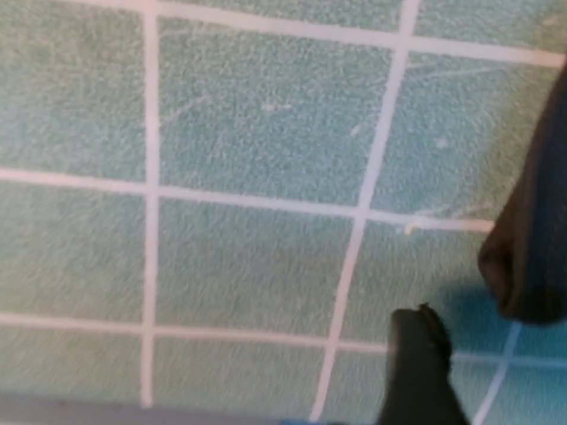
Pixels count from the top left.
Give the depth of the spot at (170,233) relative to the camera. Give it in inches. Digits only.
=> 4.9
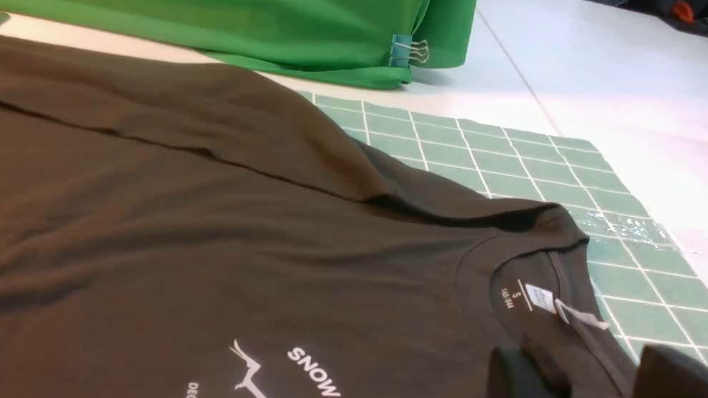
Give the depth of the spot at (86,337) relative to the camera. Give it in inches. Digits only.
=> 12.1
